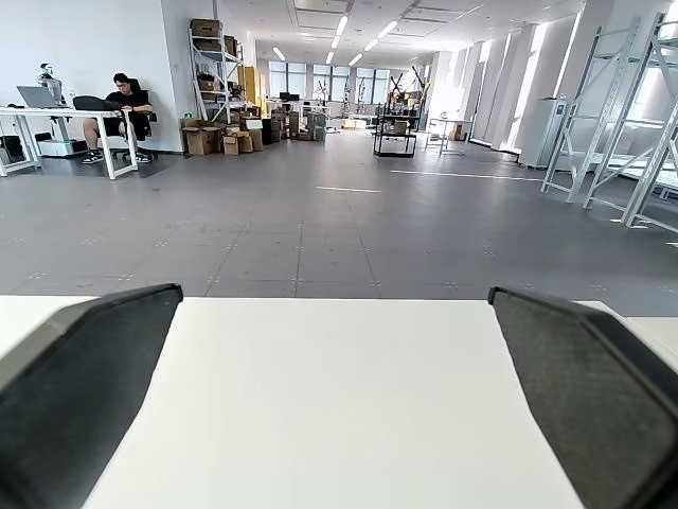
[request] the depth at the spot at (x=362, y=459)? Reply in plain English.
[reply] It's roughly 25.9cm from the lens.
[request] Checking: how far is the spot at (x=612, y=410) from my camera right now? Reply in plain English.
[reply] 5.6cm from the camera.
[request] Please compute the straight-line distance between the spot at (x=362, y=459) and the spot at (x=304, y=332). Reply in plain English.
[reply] My estimate is 15.7cm.
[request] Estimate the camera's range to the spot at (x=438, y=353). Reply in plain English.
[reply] Around 37.1cm.
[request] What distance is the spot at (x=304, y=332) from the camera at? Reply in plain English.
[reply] Maybe 38.1cm.
